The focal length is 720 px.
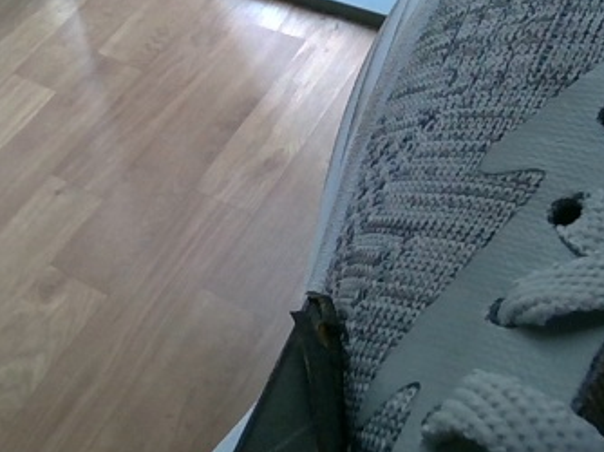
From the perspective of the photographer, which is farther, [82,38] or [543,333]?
[82,38]

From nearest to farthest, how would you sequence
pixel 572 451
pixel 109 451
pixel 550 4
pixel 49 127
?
pixel 572 451 → pixel 550 4 → pixel 109 451 → pixel 49 127

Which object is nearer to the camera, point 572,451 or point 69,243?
point 572,451

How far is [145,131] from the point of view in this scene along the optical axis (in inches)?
42.65

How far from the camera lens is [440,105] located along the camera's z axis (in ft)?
0.320

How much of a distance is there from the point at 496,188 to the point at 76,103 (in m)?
1.128

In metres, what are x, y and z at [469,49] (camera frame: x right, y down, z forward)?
(0.024, -0.025, 0.101)

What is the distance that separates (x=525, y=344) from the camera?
72 mm

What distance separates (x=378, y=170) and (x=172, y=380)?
2.611 ft

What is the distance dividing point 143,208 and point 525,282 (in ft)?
3.145

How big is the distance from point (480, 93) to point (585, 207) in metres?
0.024

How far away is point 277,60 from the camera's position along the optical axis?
1137mm

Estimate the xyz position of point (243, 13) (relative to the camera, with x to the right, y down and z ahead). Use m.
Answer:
(-0.101, -0.365, 1.208)

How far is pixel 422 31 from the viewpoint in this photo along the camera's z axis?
4.41 inches

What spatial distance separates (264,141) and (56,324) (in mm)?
379

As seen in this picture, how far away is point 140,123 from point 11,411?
0.452 m

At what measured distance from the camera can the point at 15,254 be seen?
0.985 meters

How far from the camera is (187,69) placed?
3.759 ft

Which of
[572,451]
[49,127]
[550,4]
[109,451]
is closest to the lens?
[572,451]

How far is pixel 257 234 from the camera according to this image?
0.956 m

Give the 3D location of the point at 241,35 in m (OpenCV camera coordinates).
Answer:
(-0.101, -0.319, 1.181)

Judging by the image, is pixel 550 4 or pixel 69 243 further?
pixel 69 243

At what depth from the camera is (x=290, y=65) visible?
1.129 meters
